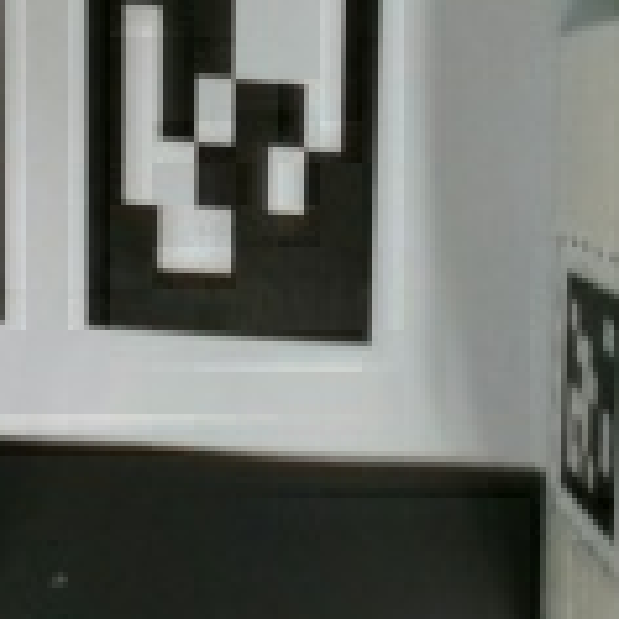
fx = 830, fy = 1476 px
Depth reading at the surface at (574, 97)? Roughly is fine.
Estimated at 14 cm.
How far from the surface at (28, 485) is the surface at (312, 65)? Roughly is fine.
I'd say 6 cm.
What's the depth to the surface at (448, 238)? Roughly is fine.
That's 14 cm.
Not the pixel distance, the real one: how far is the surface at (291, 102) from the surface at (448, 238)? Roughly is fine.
Close to 3 cm.
